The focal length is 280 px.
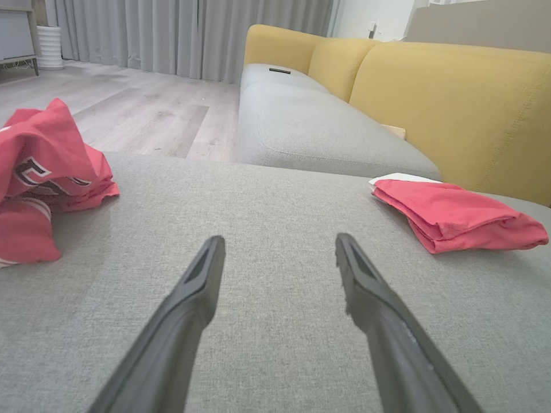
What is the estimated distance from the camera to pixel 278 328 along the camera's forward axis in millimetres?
216

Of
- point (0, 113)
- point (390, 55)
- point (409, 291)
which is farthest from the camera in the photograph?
point (0, 113)

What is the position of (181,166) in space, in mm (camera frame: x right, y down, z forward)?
(-148, -64, 445)

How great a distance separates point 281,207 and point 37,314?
25.8cm

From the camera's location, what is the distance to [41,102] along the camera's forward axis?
179.9 centimetres

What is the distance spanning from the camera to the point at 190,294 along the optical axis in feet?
0.248

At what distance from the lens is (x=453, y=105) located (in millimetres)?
865

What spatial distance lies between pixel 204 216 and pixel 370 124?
0.895 m

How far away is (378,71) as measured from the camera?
139.6 cm

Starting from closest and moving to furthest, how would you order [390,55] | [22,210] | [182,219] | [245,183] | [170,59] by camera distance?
[22,210] < [182,219] < [245,183] < [390,55] < [170,59]

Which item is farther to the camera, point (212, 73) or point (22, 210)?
point (212, 73)

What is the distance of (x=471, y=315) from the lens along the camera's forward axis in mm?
256

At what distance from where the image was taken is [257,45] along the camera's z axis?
2.718 m

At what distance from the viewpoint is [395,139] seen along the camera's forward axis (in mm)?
933

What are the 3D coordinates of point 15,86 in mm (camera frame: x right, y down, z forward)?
(-1934, -899, 2049)

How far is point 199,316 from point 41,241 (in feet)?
0.743

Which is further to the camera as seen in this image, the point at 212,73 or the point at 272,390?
the point at 212,73

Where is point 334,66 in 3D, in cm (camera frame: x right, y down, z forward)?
(42.1, -99.5, 201.1)

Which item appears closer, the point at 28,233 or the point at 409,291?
the point at 28,233

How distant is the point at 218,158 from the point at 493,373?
1.402m

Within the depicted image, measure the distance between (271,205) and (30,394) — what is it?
276 mm

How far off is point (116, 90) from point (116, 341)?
276.7 cm

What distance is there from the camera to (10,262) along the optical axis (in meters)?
0.211
